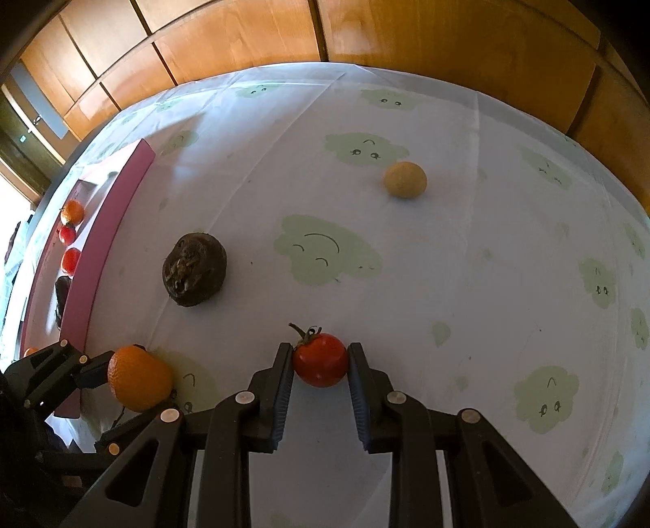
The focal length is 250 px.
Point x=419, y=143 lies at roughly 16.9 cm from the camera.
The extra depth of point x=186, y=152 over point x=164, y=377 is 9.1 cm.
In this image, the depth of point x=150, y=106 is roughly 32.0 cm.
